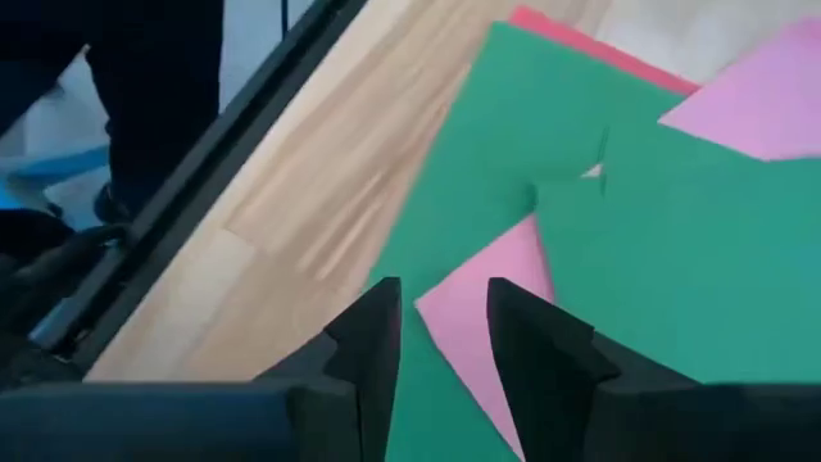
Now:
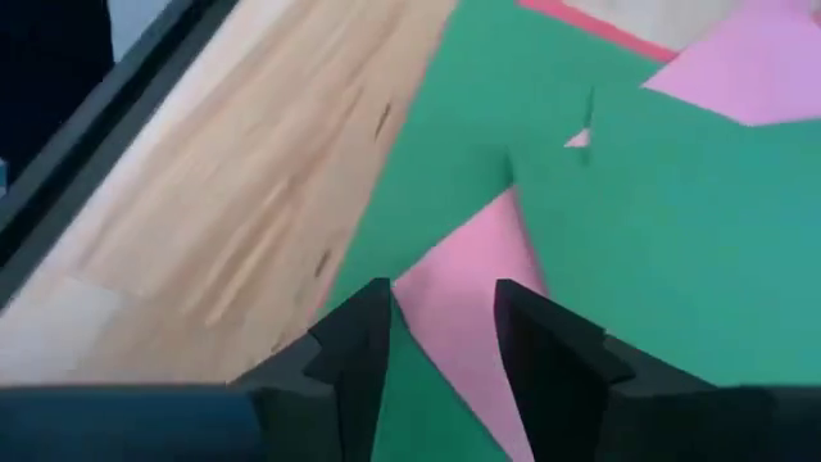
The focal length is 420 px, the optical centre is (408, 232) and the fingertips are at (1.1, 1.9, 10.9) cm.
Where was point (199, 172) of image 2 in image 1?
[313, 163]
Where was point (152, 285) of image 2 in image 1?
[277, 244]
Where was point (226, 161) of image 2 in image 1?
[333, 156]
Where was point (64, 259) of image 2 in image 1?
[219, 217]
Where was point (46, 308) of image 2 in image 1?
[207, 251]
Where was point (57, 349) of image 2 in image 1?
[213, 283]
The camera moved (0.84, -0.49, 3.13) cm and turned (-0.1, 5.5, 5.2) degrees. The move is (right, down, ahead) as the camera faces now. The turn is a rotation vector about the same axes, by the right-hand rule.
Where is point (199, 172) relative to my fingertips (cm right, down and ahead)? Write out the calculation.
Match in image 1: (313, 163)
Lens distortion: small
Without the rotation = (313, 163) rotated by (0.1, -5.5, -5.2) degrees = (263, 171)
Shift in x = 263 − 199 = 64 px
Pixels from centre = 263 − 408 = -145 px
Depth = (focal length × move right − pixels from centre × move ahead) ÷ shift = (420 × 0.84 − (-145) × 3.13) ÷ 64 = (352.8 − (-453.85)) ÷ 64 = 806.65 ÷ 64 = 12.6 cm
Right of the camera = (x − centre x) × depth ÷ focal length = (199 − 408) × 12.6 ÷ 420 = -6.3 cm
Down from the camera = (y − centre y) × depth ÷ focal length = (172 − 232) × 12.6 ÷ 420 = -1.8 cm
From the fingertips = (right, down, depth) − fingertips = (-6.3, -1.8, 12.6) − (1.1, 1.9, 10.9) = (-7.4, -3.7, 1.7) cm
Is that point where the fingertips would close? no
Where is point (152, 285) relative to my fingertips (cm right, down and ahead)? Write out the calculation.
Match in image 1: (277, 244)
Lens distortion: small
Without the rotation = (277, 244) rotated by (0.1, -5.5, -5.2) degrees = (233, 258)
Shift in x = 233 − 152 = 81 px
Pixels from centre = 233 − 408 = -175 px
Depth = (focal length × move right − pixels from centre × move ahead) ÷ shift = (420 × 0.84 − (-175) × 3.13) ÷ 81 = (352.8 − (-547.75)) ÷ 81 = 900.55 ÷ 81 = 11.1 cm
Right of the camera = (x − centre x) × depth ÷ focal length = (152 − 408) × 11.1 ÷ 420 = -6.8 cm
Down from the camera = (y − centre y) × depth ÷ focal length = (285 − 232) × 11.1 ÷ 420 = 1.4 cm
From the fingertips = (right, down, depth) − fingertips = (-6.8, 1.4, 11.1) − (1.1, 1.9, 10.9) = (-7.9, -0.5, 0.2) cm
Is that point where the fingertips would close? no
